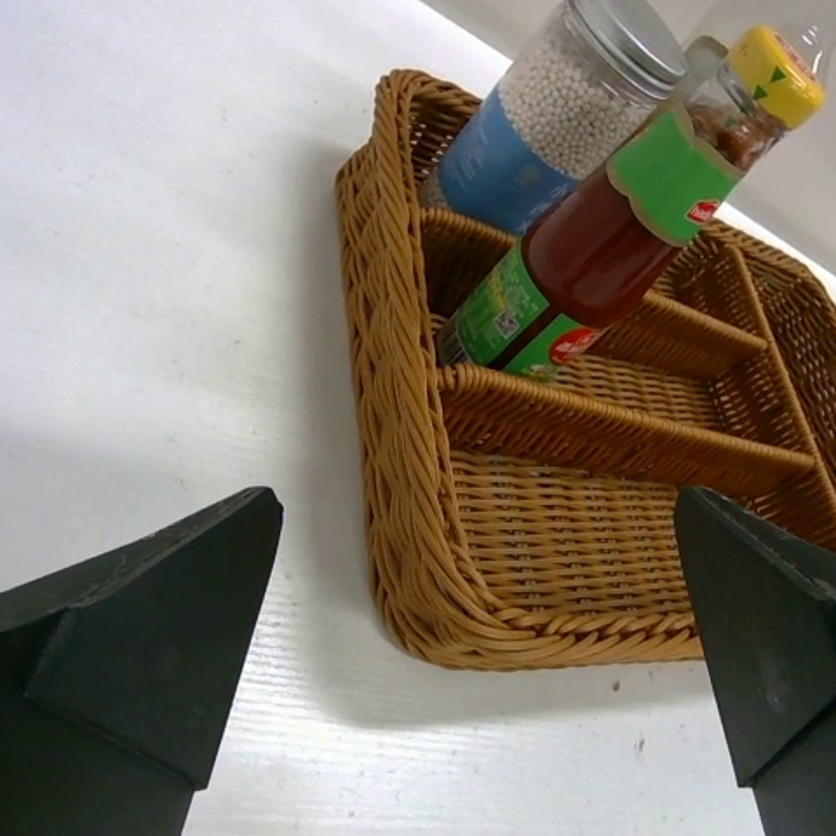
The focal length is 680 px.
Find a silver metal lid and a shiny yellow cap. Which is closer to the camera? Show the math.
Silver metal lid: at (626, 30), depth ≈ 25.6 cm
Shiny yellow cap: at (770, 68), depth ≈ 20.1 cm
Compare the depths: 20.1 < 25.6
Closer: shiny yellow cap
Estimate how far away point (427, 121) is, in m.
0.356
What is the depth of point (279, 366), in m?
0.288
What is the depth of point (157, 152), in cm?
30.6
